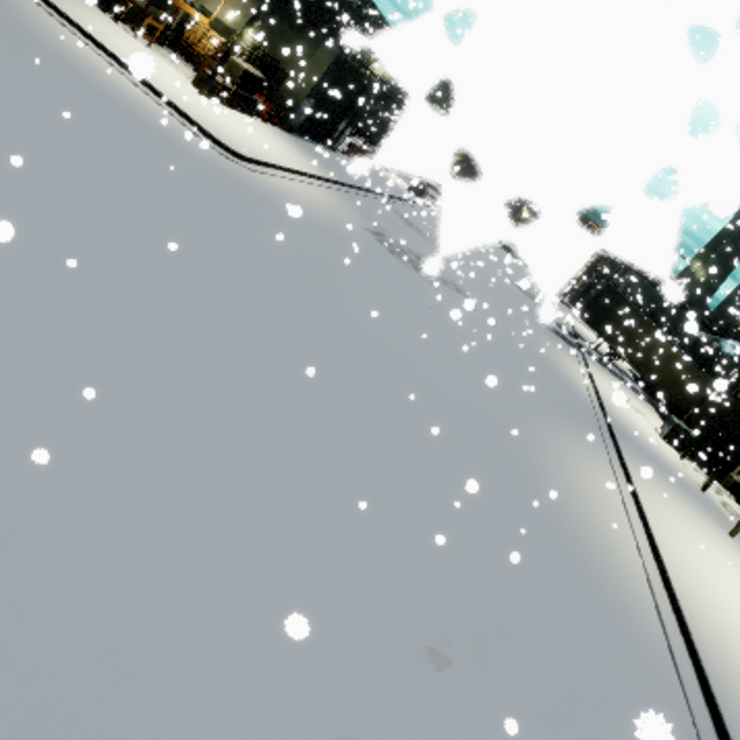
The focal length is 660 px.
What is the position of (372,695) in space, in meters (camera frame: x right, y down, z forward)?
(0.06, 2.81, 6.50)

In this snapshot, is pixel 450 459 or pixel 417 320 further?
pixel 417 320

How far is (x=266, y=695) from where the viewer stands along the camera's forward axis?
577 cm

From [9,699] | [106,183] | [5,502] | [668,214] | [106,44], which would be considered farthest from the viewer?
[106,44]

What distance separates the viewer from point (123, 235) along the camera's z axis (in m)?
10.8

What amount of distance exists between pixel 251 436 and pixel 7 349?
2.87 meters

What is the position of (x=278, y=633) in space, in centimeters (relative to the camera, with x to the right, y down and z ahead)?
(-76, 221, 635)

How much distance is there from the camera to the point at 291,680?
6.04 metres

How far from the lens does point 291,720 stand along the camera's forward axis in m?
5.74

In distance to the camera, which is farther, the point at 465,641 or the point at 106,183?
the point at 106,183

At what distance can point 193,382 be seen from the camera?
8.67 meters

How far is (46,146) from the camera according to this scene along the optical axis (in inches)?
458

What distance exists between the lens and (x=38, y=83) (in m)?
14.1

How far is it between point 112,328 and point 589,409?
21.3m

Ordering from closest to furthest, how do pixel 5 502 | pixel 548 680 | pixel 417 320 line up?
pixel 5 502 → pixel 548 680 → pixel 417 320

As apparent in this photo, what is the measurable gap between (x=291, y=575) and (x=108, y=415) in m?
2.42

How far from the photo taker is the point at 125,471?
6.66m

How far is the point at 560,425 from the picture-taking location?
20.3m

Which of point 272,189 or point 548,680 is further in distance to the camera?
point 272,189

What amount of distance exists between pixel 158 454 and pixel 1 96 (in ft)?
29.5

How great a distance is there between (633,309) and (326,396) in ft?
107

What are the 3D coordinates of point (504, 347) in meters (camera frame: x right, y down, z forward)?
(5.16, -0.99, 25.01)

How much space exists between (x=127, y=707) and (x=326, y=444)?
494cm
